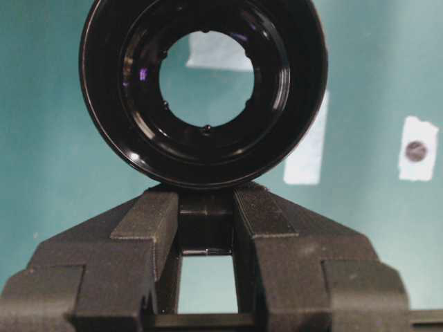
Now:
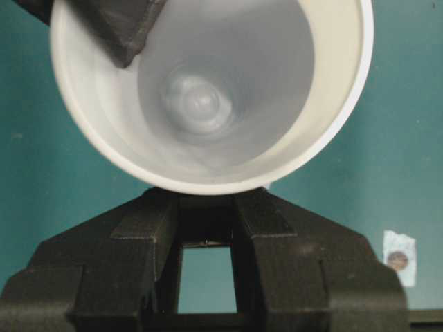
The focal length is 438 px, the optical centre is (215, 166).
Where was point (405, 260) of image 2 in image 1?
[425, 150]
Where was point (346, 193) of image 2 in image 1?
[370, 71]
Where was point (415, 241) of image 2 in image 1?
[438, 130]
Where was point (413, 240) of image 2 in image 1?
[436, 129]
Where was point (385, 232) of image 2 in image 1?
[407, 118]
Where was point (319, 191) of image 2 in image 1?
[341, 67]
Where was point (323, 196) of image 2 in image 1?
[345, 73]
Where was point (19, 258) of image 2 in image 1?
[2, 115]
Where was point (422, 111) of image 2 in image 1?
out of view
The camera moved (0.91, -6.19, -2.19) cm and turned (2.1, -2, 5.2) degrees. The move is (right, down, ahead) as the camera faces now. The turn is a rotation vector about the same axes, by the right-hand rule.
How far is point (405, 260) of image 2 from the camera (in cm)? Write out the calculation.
In image 1: (425, 150)
Lens distortion: small
Corrected for the turn = (425, 150) rotated by (-2.1, 2, -5.2) degrees = (442, 146)
Parallax in y = 146 - 260 = -114 px
Pixels from centre = 146 - 166 = -20 px
Depth = (focal length * move down - pixels from centre * move ahead) / parallax = (438 * (-6.19) - (-20) * (-2.19)) / (-114) = (-2711.22 - 43.8) / (-114) = -2755.02 / (-114) = 24.2 cm
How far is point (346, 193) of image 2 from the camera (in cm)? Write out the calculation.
In image 1: (370, 71)
Lens distortion: small
Corrected for the turn = (370, 71) rotated by (-2.1, 2, -5.2) degrees = (377, 72)
Parallax in y = 72 - 193 = -121 px
Pixels from centre = 72 - 166 = -94 px
Depth = (focal length * move down - pixels from centre * move ahead) / parallax = (438 * (-6.19) - (-94) * (-2.19)) / (-121) = (-2711.22 - 205.86) / (-121) = -2917.08 / (-121) = 24.1 cm
